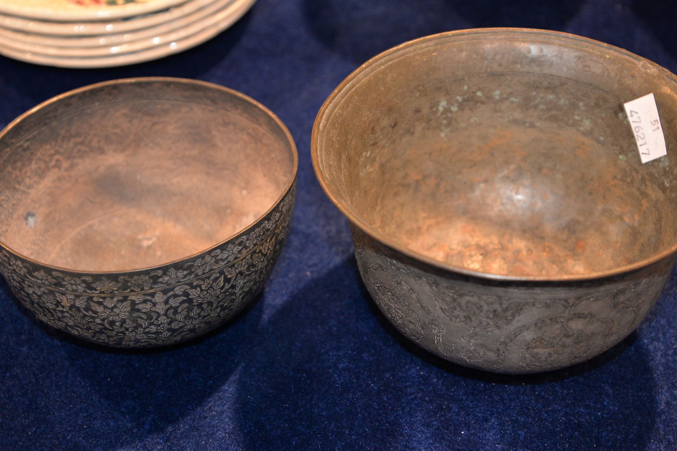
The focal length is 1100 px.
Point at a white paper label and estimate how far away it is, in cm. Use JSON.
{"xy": [646, 127], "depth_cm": 52.4}
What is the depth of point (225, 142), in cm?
62.0
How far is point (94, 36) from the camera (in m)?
0.61
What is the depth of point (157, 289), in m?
0.49
